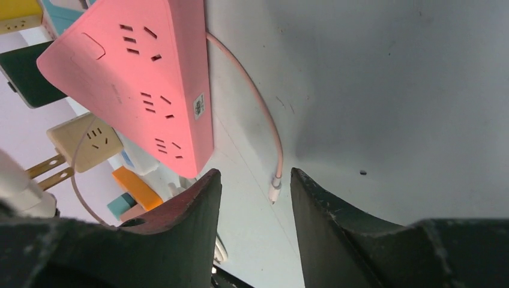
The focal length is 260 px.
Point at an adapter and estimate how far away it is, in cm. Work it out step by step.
Position in the image: (101, 145)
Edge pixels: (72, 118), (98, 163)
Span in pixels = √((98 − 72)² + (163 − 118)²) = 52 px
Actual span ≈ 5.8 cm
Depth = focal length × actual span ÷ span in pixels = 260 × 5.8 ÷ 52 = 29.0 cm
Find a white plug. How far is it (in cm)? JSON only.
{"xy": [274, 189], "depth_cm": 18.1}
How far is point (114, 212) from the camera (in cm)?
50.0
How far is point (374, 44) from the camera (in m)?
0.093
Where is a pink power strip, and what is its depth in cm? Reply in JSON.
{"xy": [124, 62], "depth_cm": 14.6}
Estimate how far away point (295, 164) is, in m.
0.159
